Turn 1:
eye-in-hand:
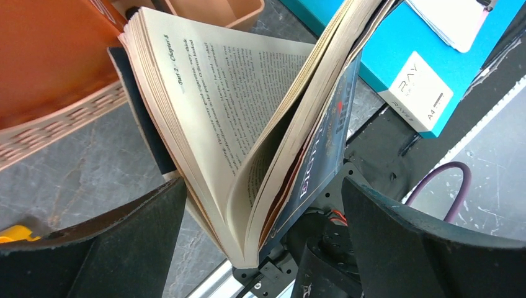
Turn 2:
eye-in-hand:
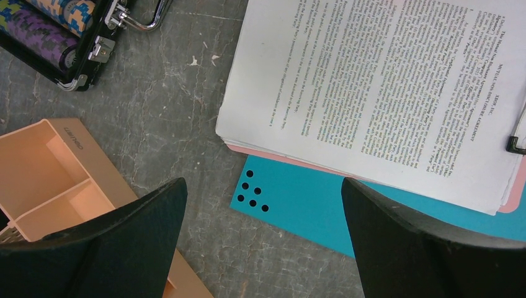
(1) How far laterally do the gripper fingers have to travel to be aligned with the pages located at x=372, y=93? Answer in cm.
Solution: right by 11.1 centimeters
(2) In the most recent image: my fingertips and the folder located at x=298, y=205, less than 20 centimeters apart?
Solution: yes
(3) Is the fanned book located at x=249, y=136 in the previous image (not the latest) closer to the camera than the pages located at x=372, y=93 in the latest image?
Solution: yes
